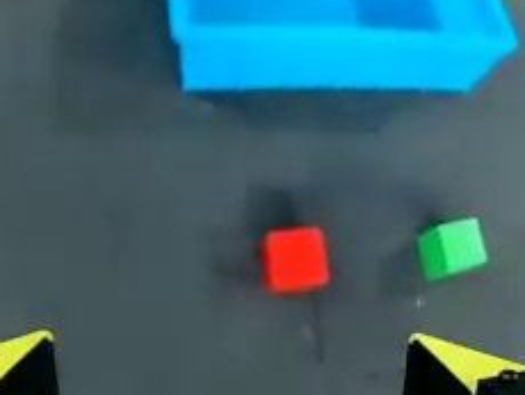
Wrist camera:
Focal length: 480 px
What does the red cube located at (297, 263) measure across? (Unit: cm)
approximately 3.7 cm
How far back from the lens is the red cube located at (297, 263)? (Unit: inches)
approximately 10.1 in
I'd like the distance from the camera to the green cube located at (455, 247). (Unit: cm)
approximately 26.7 cm
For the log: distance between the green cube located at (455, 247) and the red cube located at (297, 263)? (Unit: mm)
approximately 100 mm
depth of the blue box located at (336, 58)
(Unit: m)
approximately 0.292 m
